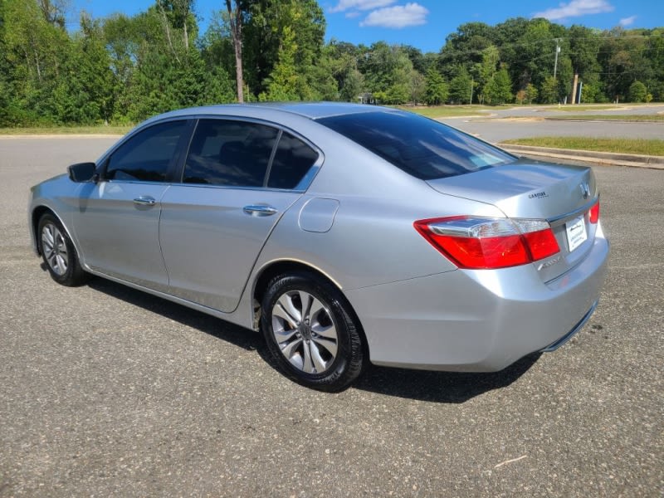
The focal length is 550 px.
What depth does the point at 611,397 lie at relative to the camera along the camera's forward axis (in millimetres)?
2990

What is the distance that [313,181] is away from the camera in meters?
3.00

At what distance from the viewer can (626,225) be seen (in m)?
6.88

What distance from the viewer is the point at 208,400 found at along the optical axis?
3.05 m

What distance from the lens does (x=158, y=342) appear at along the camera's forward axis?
381 cm

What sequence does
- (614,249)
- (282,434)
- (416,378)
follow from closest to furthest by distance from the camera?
(282,434), (416,378), (614,249)

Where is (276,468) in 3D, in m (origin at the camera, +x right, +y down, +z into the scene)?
(-0.25, 0.99, 2.47)

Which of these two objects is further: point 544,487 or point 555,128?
point 555,128

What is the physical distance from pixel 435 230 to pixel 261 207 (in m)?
1.08

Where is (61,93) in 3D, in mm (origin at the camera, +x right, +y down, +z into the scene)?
(-19247, -11053, 38938)

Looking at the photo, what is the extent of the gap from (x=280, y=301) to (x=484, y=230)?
1.26 m

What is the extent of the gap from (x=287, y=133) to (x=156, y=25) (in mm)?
76297

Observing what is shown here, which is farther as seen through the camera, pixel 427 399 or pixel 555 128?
pixel 555 128

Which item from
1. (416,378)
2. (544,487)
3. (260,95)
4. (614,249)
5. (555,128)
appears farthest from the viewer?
(260,95)

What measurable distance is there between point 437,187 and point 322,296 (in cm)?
82

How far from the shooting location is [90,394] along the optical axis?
312 cm

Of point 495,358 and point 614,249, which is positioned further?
point 614,249

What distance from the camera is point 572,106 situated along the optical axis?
7544 centimetres

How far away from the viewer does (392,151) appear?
303 cm

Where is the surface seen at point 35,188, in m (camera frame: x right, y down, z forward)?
(-2.78, -0.56, 5.13)

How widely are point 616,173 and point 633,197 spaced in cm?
288

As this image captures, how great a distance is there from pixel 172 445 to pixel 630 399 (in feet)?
7.90

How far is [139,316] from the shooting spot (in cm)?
429
